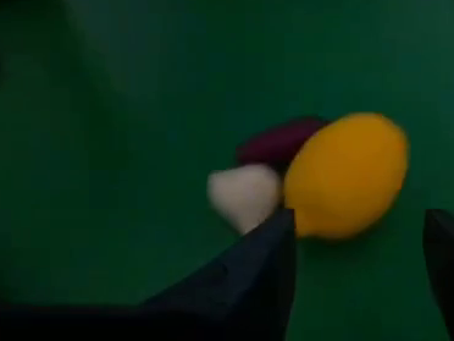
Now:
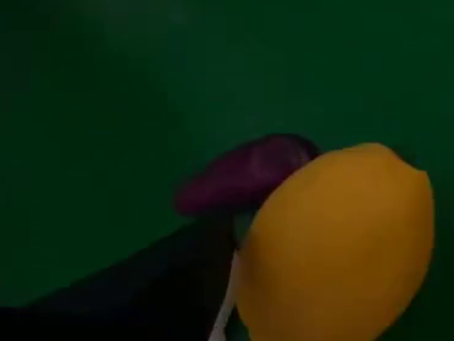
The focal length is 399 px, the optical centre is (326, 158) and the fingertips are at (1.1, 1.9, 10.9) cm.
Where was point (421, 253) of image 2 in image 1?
[398, 177]
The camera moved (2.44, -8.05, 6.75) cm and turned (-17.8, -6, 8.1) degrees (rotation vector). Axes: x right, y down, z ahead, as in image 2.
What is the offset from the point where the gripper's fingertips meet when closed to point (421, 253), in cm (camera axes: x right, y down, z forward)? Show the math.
Match in image 1: (398, 177)
Lens distortion: small
Without the rotation = (398, 177) rotated by (17.8, 6, -8.1) degrees = (439, 35)
Parallax in y = 35 − 253 = -218 px
Pixels from centre = 35 − 158 = -123 px
Depth = (focal length × move down − pixels from centre × move ahead) / parallax = (399 × (-8.05) − (-123) × 6.75) / (-218) = (-3211.95 − (-830.25)) / (-218) = -2381.7 / (-218) = 10.9 cm
Right of the camera = (x − centre x) × depth / focal length = (421 − 326) × 10.9 / 399 = 2.6 cm
Down from the camera = (y − centre y) × depth / focal length = (253 − 158) × 10.9 / 399 = 2.6 cm
Offset = (right, down, depth) − fingertips = (2.6, 2.6, 10.9) − (1.1, 1.9, 10.9) = (1.5, 0.7, 0.0) cm
If I closed now, would that point be between the fingertips? yes
